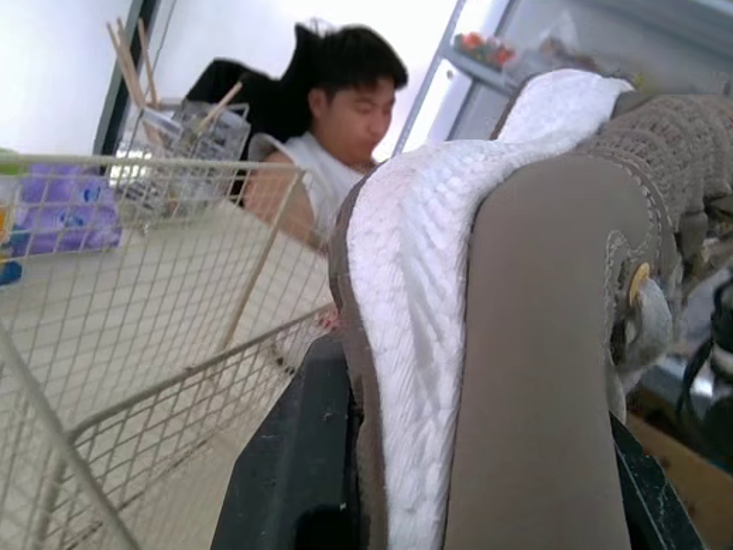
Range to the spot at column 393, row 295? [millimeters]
68 mm
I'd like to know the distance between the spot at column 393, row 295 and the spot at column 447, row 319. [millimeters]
7 mm
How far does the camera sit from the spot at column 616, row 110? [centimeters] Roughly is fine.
14 cm
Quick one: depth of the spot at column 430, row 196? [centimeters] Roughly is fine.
8 cm
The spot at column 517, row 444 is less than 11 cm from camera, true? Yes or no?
Yes
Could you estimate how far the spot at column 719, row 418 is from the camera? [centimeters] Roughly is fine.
37 cm
